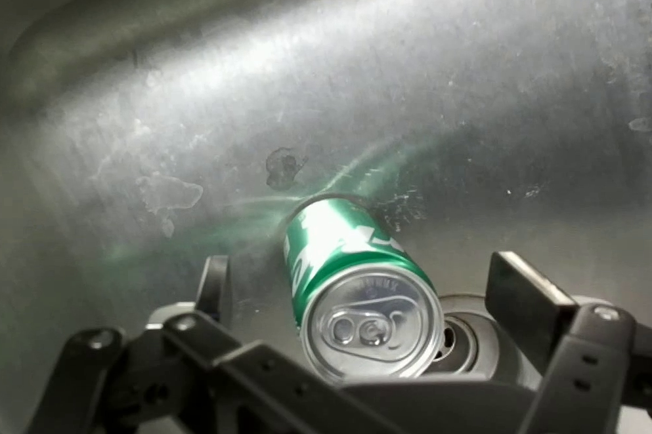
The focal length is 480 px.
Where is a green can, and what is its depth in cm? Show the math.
Position in the image: (360, 282)
Endpoints: (292, 300), (428, 278)
Apparent size = sqrt((428 - 292)^2 + (300 - 278)^2) = 138 px
True size: about 5.3 cm
Depth = focal length * true size / apparent size = 480 * 5.3 / 138 = 18.4 cm
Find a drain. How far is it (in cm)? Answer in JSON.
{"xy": [461, 345], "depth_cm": 34.0}
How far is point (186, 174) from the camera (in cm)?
26.7
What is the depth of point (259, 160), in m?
0.266
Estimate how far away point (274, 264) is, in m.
0.283
